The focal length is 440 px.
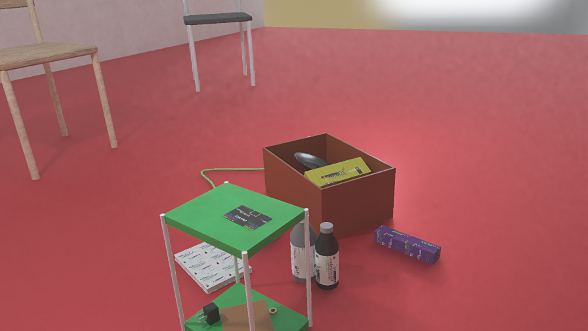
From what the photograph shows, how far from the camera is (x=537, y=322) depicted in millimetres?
945

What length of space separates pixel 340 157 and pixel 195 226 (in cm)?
82.9

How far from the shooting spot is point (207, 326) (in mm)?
952

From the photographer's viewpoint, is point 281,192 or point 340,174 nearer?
point 340,174

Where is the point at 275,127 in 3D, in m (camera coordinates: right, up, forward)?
(-0.095, 0.194, 2.216)

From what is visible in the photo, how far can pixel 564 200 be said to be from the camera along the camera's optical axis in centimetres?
141.8

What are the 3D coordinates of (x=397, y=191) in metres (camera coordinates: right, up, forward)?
(0.360, -0.090, 1.525)

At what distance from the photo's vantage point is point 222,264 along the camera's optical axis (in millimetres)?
1157

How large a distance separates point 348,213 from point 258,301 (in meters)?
0.391

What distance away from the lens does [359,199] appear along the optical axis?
4.167 feet

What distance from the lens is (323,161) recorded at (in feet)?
5.021

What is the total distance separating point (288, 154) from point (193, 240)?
0.458 m

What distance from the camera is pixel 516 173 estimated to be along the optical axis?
5.308 ft

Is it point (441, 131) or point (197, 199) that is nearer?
point (197, 199)

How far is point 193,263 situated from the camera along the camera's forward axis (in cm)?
116.7

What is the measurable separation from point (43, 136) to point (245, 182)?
49.44 inches

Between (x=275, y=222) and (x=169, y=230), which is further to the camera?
(x=169, y=230)
